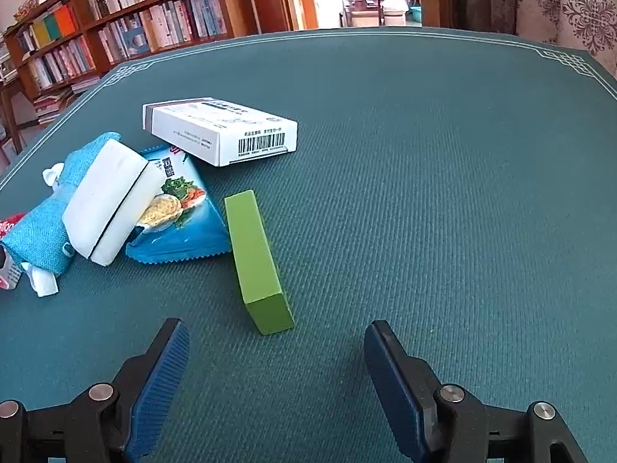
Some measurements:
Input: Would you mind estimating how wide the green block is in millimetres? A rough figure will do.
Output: 14 millimetres
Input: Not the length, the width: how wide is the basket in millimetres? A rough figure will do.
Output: I can't see the basket here.
